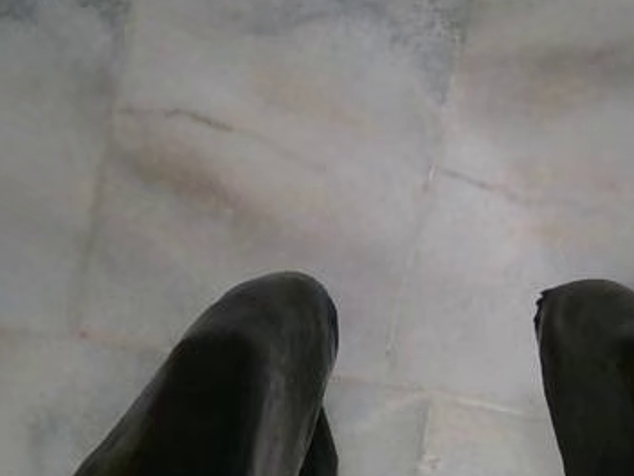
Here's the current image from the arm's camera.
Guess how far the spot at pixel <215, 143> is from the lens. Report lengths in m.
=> 0.643
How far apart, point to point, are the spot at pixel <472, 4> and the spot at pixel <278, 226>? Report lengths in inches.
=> 10.1
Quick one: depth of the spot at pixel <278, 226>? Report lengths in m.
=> 0.637
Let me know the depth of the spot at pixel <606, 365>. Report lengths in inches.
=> 2.8
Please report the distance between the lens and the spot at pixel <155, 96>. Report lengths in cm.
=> 64.7
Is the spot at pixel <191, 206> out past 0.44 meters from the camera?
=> Yes
